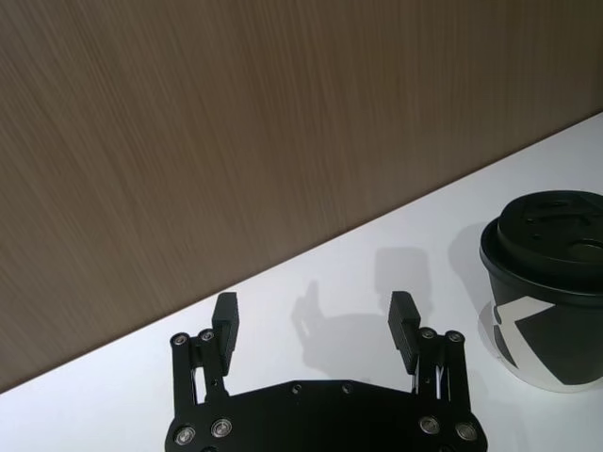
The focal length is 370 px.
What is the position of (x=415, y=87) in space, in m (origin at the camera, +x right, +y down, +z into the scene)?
(0.133, -0.162, 0.425)

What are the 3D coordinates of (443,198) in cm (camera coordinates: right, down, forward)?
(18.2, -3.8, 47.2)

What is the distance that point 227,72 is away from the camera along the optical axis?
1.072 feet

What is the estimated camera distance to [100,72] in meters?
0.285

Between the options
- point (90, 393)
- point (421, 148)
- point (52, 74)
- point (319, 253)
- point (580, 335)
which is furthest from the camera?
point (421, 148)

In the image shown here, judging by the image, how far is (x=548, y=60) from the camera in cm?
51.0

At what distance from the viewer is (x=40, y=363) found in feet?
1.142

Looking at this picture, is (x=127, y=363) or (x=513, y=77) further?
(x=513, y=77)

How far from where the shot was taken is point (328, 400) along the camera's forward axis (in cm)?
11.4

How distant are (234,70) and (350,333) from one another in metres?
0.252

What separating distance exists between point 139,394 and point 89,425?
41 mm

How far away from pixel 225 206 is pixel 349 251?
145mm

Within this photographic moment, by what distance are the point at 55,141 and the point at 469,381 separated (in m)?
0.355

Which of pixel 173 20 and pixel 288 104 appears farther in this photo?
pixel 288 104

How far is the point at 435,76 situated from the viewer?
0.433 m

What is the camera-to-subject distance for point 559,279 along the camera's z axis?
0.610ft

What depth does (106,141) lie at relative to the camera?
0.305 m
